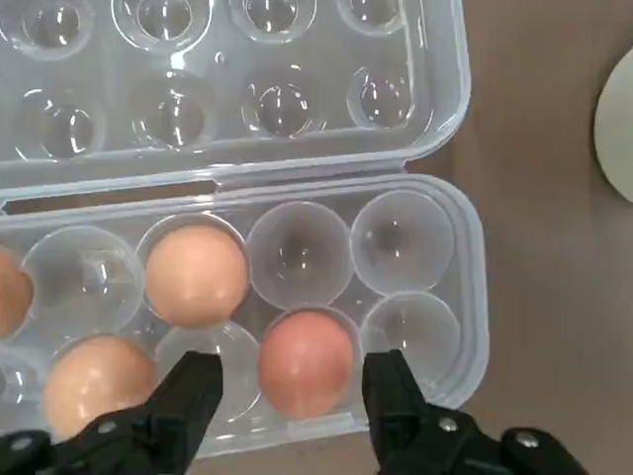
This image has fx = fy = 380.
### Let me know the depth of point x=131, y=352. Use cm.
That's 16.2 centimetres.

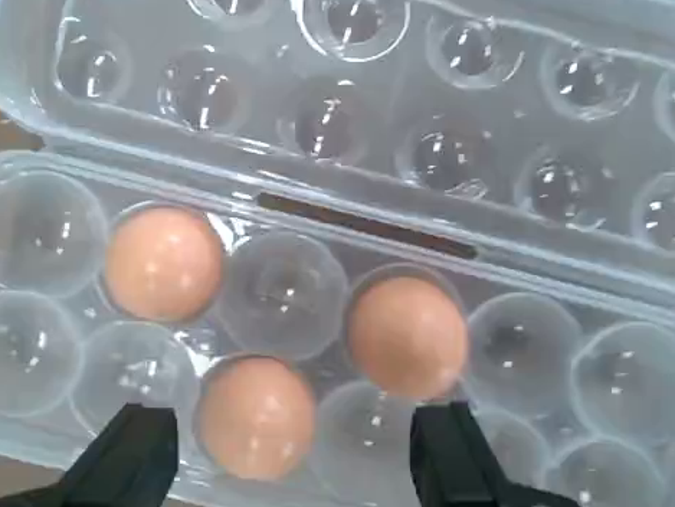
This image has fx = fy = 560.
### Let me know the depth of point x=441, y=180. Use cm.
That's 21.6 centimetres.

